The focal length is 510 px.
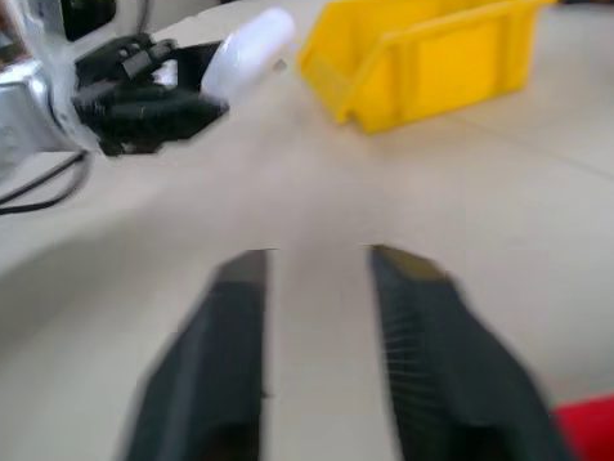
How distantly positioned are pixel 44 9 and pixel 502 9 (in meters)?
0.307

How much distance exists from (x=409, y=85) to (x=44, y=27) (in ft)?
0.823

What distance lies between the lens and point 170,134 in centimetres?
26.9

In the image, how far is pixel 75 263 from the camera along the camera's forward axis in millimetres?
339

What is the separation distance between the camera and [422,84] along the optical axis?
0.392 meters

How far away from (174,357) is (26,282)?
313mm

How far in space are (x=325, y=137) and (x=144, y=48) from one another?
0.157 meters

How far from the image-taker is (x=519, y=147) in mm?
375

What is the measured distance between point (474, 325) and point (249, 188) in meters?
0.316

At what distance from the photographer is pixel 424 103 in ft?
1.332

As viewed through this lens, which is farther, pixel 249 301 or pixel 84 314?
pixel 84 314

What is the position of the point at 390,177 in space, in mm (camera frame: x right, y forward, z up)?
(60, 366, 39)

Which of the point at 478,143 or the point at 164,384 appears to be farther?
the point at 478,143

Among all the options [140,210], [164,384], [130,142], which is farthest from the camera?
[140,210]

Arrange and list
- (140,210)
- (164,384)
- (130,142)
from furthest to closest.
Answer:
(140,210) > (130,142) > (164,384)

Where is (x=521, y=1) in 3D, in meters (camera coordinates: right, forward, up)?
(0.160, 0.377, 0.170)

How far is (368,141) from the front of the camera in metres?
0.406

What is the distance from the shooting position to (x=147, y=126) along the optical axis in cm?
27.2

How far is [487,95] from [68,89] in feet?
1.049

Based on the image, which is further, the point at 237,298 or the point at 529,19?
the point at 529,19

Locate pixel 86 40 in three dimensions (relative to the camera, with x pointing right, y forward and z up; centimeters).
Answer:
(-13.3, 30.0, 11.5)

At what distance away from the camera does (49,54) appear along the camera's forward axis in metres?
0.275

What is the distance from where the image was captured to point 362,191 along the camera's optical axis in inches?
14.07
